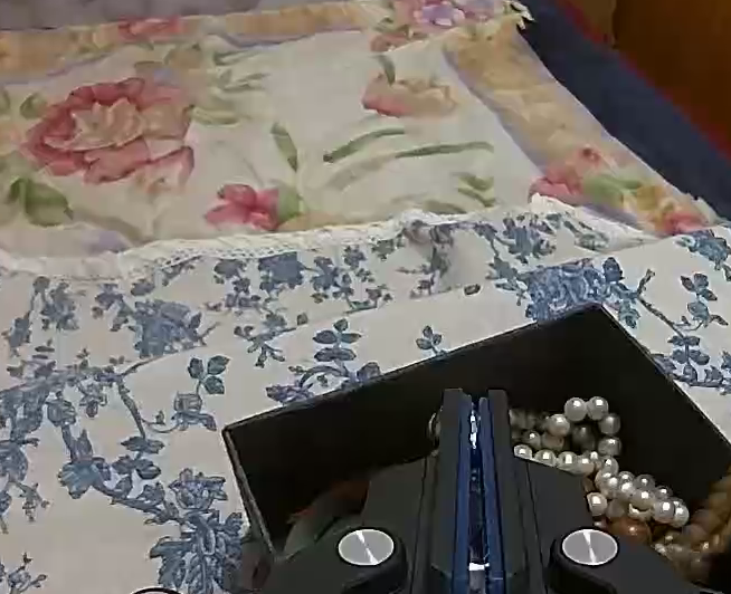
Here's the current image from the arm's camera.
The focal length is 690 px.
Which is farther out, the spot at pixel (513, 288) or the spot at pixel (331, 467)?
spot at pixel (513, 288)
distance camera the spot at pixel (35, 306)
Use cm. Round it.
57
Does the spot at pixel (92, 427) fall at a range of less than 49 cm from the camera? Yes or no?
yes
